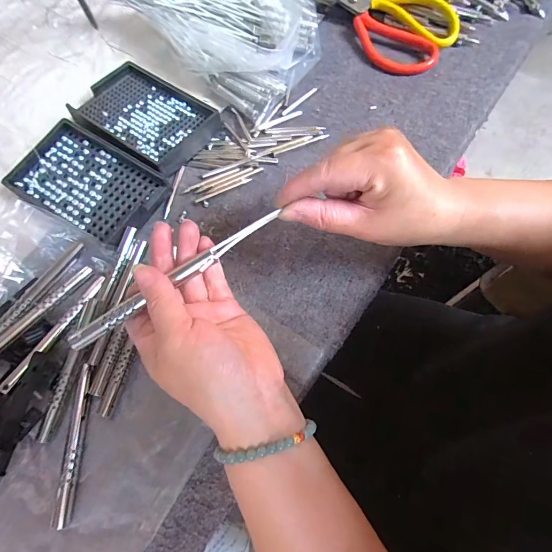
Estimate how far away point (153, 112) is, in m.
0.370
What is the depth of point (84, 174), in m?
0.335
